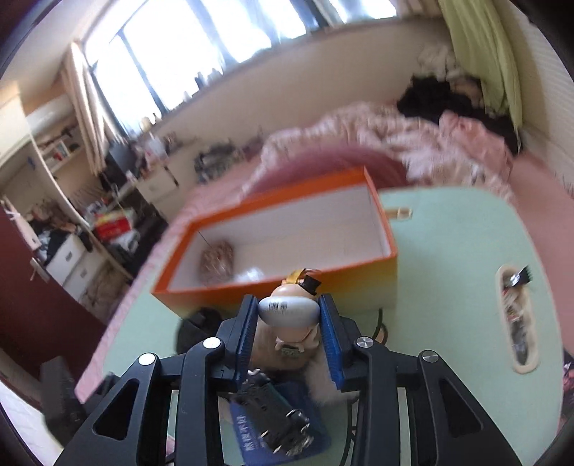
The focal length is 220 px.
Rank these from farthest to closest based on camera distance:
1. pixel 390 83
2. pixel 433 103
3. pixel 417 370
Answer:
pixel 390 83 → pixel 433 103 → pixel 417 370

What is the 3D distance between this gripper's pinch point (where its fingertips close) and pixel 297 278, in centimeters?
1.7

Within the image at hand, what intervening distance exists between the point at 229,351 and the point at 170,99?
1.892 meters

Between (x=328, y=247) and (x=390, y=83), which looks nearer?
(x=328, y=247)

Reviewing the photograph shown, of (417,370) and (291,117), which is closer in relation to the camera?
(417,370)

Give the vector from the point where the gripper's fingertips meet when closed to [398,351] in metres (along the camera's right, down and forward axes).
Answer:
(0.090, 0.051, 0.018)

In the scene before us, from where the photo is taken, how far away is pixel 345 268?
0.482 ft

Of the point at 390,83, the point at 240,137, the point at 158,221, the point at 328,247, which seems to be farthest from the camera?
the point at 158,221

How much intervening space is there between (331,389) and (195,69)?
1759 mm

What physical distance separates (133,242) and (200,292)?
5.221ft

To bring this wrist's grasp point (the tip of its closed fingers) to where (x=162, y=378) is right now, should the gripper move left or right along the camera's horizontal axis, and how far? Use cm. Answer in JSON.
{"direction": "left", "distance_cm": 4.7}

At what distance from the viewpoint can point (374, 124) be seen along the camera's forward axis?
0.566 meters

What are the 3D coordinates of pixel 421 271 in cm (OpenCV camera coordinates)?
(13.3, 2.7, 18.7)

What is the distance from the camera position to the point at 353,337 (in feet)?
0.268

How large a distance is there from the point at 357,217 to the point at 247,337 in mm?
222

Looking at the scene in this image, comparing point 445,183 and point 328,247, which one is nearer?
point 328,247

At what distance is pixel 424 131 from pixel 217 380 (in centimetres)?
63.9

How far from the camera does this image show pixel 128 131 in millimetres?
1520

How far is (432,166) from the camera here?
34.9 cm

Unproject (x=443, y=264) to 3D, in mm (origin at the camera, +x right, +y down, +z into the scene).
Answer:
(157, 20, 180)

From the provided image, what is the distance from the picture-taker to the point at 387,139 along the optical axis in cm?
51.8

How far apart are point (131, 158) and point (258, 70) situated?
1.389 m

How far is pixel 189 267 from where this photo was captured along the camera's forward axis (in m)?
0.283

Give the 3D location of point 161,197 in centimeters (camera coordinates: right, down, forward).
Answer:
(-86.7, -32.3, 133.2)

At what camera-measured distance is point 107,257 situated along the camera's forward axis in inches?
55.03

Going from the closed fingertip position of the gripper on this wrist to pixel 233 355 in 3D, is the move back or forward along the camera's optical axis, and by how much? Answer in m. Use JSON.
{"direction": "back", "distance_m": 0.056}

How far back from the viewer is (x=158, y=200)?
1.370 m
